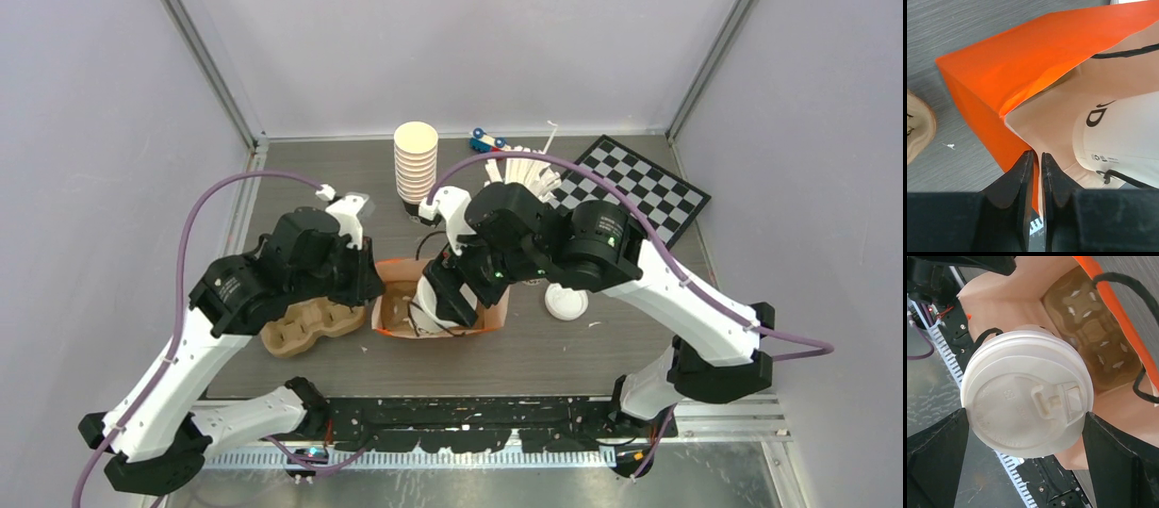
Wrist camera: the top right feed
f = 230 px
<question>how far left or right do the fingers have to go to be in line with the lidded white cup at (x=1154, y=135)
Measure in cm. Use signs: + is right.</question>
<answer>7.3</answer>
